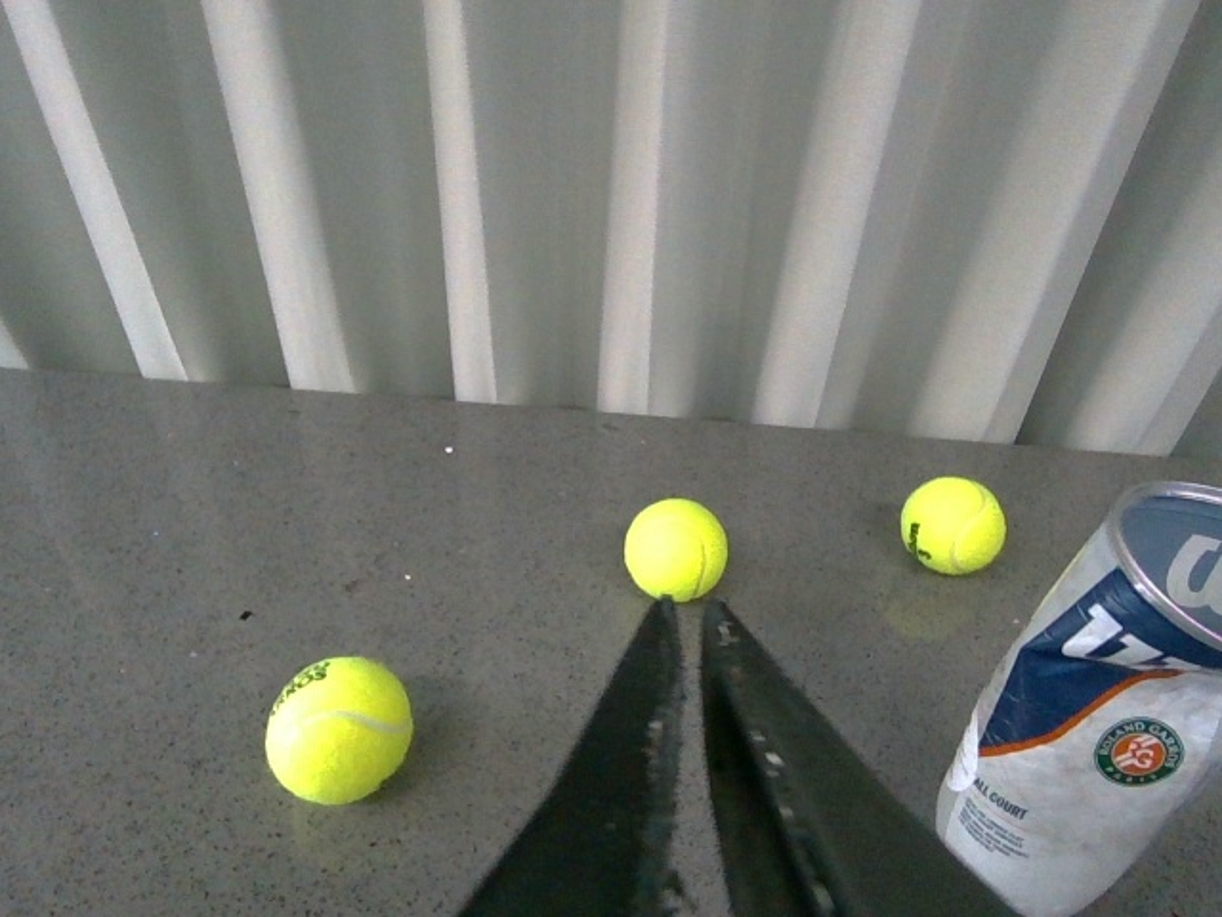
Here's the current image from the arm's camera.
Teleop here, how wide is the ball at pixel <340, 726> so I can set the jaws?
about 6.6 cm
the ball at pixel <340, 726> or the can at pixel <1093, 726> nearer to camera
the can
